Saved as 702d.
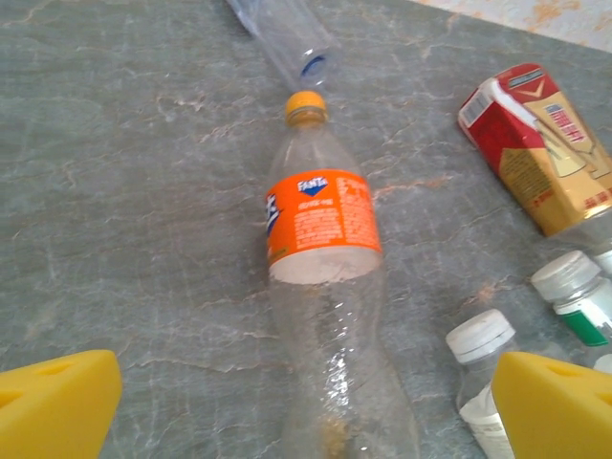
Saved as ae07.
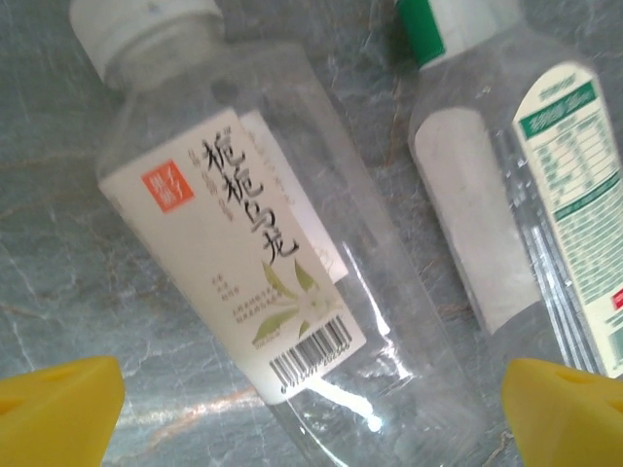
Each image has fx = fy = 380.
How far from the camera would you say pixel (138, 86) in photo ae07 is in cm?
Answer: 10.2 cm
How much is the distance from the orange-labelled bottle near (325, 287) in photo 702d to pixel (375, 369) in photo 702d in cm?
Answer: 4.8 cm
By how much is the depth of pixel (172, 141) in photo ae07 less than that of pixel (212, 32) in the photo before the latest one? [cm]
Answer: 25.0 cm
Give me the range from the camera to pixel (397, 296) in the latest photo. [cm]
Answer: 18.4 cm
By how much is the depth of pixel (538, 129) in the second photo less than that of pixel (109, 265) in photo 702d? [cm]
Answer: 11.4 cm
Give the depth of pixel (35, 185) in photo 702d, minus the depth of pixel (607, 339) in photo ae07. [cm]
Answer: 11.0 cm
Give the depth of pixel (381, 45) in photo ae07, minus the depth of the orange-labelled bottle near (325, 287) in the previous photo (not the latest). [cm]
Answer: -2.8 cm
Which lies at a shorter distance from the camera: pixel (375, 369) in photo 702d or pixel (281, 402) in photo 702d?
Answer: pixel (375, 369) in photo 702d
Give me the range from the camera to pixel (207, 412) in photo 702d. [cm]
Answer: 21.9 cm
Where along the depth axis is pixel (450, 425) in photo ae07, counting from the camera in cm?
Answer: 20.5 cm
